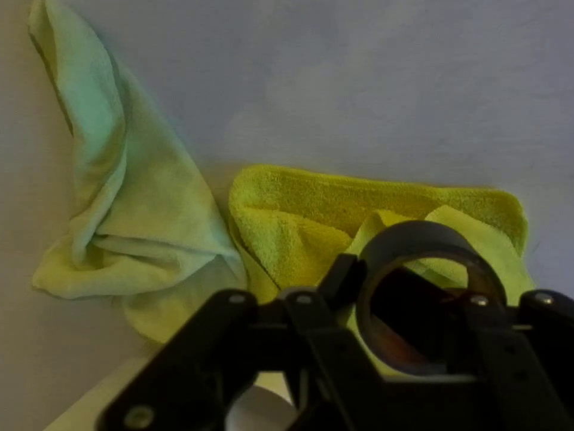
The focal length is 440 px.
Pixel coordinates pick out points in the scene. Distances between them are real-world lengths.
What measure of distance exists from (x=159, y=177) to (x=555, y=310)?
1.055 feet

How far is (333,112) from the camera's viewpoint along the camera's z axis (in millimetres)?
330

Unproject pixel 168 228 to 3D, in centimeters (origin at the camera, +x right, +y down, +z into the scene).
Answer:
(-10.0, 1.1, 36.7)

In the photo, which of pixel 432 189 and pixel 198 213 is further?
pixel 198 213

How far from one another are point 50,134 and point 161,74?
14.4 centimetres

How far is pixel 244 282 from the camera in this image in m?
0.40

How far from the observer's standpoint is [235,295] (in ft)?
0.41

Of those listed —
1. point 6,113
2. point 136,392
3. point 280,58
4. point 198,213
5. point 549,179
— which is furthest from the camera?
point 6,113

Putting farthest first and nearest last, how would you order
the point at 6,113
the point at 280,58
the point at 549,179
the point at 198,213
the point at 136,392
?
the point at 6,113, the point at 198,213, the point at 280,58, the point at 549,179, the point at 136,392

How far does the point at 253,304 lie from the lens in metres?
0.12

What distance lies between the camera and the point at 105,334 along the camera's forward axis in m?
0.49

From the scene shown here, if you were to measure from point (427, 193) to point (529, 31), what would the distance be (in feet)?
0.39

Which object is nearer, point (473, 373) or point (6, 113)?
point (473, 373)

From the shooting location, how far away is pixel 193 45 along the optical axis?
34.8 cm

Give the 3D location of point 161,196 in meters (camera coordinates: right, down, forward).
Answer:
(-0.108, -0.017, 0.374)

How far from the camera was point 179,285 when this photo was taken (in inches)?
16.55

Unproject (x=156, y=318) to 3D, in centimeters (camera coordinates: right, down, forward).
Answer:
(-12.4, 9.8, 41.5)

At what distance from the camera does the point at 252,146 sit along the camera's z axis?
361 mm

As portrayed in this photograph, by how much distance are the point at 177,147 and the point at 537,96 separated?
0.27 meters

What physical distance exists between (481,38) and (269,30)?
5.74 inches

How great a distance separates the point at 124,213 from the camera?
38.4cm

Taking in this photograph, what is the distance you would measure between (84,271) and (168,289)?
0.08 meters
